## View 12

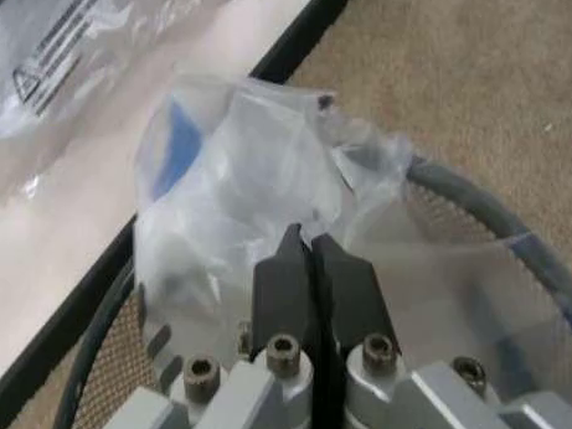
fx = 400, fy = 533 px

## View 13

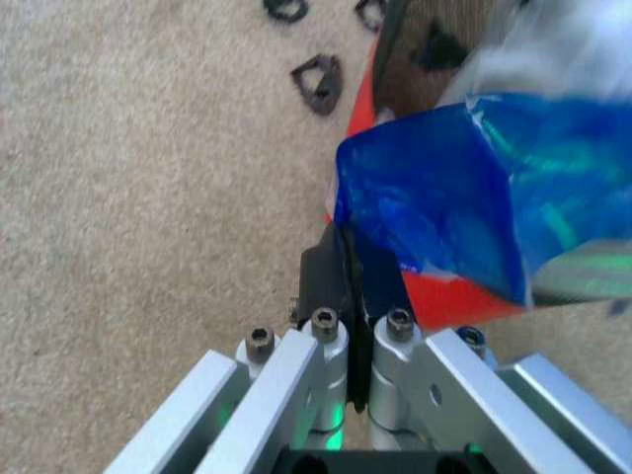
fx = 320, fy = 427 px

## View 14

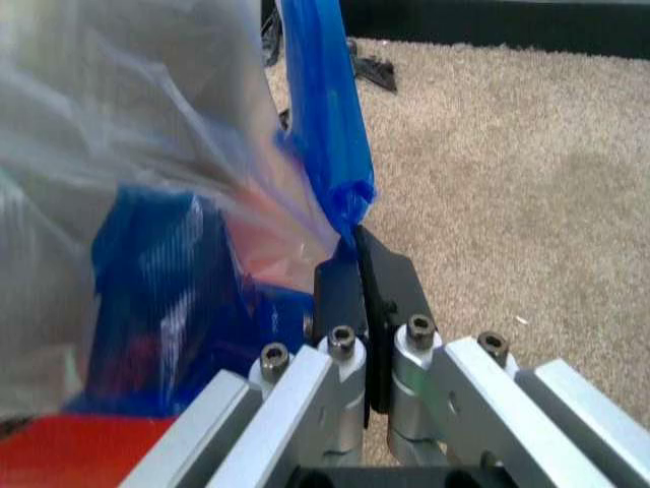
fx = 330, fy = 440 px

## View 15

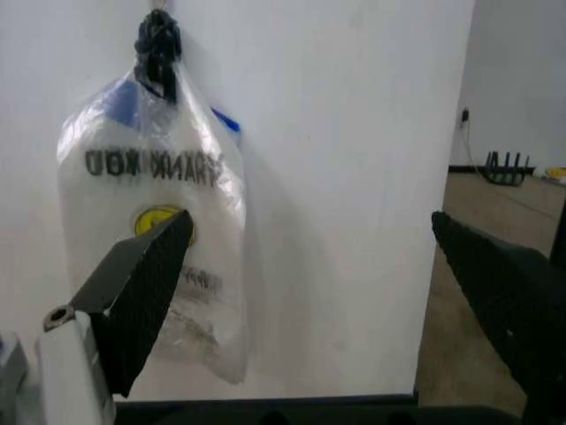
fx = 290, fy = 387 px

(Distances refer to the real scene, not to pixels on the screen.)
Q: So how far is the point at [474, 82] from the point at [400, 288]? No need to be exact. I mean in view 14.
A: 15 inches
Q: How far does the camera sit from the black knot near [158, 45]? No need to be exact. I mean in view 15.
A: 17 inches
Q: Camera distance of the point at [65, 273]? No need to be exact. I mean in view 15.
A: 21 inches
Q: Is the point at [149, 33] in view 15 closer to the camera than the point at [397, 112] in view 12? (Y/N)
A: Y
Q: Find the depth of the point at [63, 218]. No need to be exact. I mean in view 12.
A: 17 inches
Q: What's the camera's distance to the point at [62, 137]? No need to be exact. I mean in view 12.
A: 13 inches
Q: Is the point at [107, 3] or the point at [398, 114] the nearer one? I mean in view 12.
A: the point at [107, 3]
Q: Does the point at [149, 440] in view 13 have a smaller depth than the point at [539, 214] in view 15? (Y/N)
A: Y
